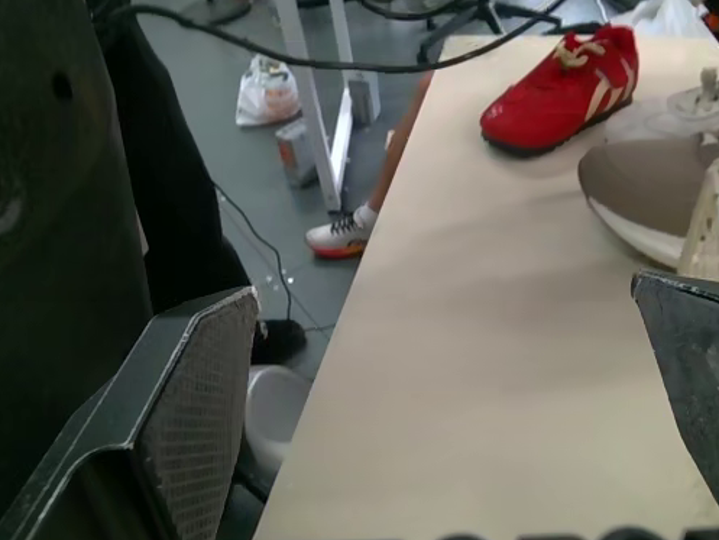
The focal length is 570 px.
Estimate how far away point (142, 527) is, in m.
0.064
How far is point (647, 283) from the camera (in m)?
0.098
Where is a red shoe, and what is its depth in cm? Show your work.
Location: (583, 83)
Endpoints: (509, 151), (632, 36)
Apparent span = sqrt((632 - 509)^2 + (151 - 36)^2) = 168 px
Actual span: about 14.7 cm
Distance from the camera = focal length * actual span / apparent span = 570 * 14.7 / 168 = 49.9 cm
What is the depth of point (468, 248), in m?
0.405
